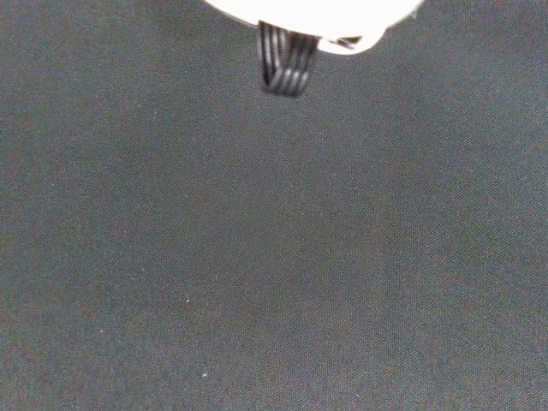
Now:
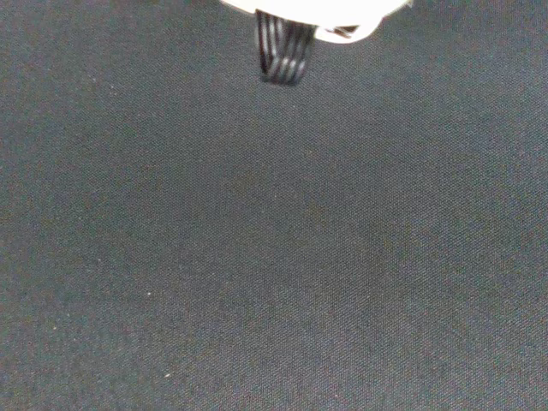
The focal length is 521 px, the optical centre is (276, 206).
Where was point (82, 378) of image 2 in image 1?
[127, 377]
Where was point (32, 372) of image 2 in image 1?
[80, 372]
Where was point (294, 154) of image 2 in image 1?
[320, 176]
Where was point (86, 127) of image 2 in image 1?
[131, 148]
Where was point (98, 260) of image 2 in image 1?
[142, 270]
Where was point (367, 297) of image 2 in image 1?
[386, 306]
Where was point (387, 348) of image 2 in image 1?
[404, 353]
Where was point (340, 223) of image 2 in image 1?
[361, 239]
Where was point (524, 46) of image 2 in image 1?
[528, 82]
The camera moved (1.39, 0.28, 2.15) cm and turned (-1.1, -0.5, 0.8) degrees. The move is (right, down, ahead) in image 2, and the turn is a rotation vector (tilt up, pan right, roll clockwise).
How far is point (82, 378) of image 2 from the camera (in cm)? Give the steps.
Match in image 1: (127, 377)
Lens distortion: small
With the camera's turn undone = (127, 377) rotated by (1.1, 0.5, -0.8) degrees = (135, 368)
Parallax in x = 135 - 82 = 53 px
Pixels from centre = 135 - 276 = -141 px
Depth = (focal length * move right - pixels from centre * move ahead) / parallax = (521 * 1.39 - (-141) * 2.15) / 53 = (724.19 - (-303.15)) / 53 = 1027.34 / 53 = 19.4 cm
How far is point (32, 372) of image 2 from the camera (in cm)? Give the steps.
Match in image 1: (80, 372)
Lens distortion: small
With the camera's turn undone = (80, 372) rotated by (1.1, 0.5, -0.8) degrees = (89, 363)
Parallax in x = 89 - 32 = 57 px
Pixels from centre = 89 - 276 = -187 px
Depth = (focal length * move right - pixels from centre * move ahead) / parallax = (521 * 1.39 - (-187) * 2.15) / 57 = (724.19 - (-402.05)) / 57 = 1126.24 / 57 = 19.8 cm
